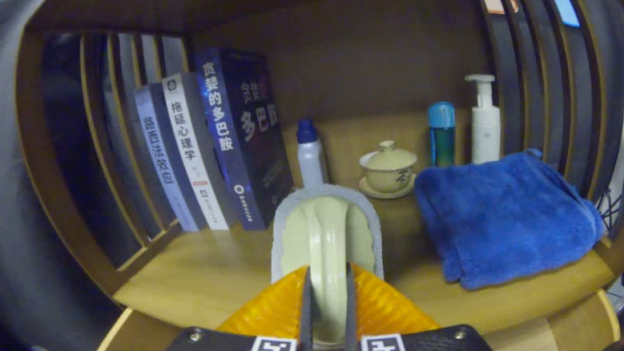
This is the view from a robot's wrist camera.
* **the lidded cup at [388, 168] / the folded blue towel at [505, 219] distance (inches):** 7.1
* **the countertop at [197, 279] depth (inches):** 10.4
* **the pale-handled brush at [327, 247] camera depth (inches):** 5.4
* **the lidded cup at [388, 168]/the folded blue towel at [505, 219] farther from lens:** lidded cup
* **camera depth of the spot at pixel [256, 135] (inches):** 14.3
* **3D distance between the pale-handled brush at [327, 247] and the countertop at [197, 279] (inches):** 8.3
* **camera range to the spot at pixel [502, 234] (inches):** 6.7
